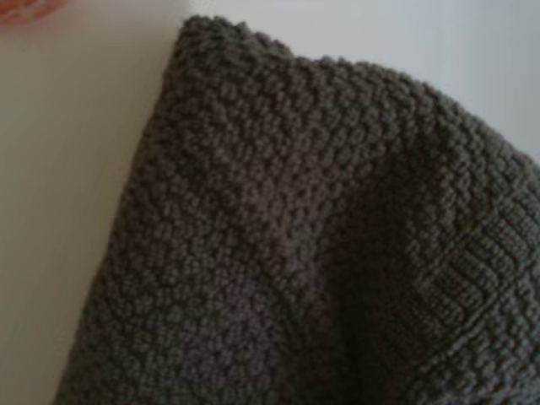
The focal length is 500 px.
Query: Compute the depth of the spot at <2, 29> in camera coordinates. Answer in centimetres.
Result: 14.9
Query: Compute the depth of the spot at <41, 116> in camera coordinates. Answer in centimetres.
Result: 15.5
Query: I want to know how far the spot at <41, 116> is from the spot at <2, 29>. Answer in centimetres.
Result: 2.7
